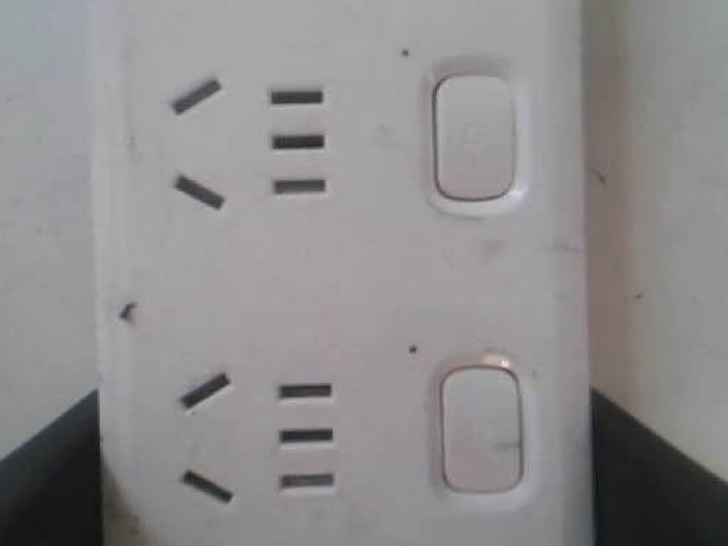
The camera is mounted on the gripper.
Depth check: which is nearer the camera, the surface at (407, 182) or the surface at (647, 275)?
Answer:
The surface at (407, 182)
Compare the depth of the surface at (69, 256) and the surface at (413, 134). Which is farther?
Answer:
The surface at (69, 256)
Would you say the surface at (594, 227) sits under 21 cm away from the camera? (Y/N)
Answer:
Y
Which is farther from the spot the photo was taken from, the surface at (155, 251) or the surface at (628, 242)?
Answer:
The surface at (628, 242)
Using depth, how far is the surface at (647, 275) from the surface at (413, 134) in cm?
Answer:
6.4 cm
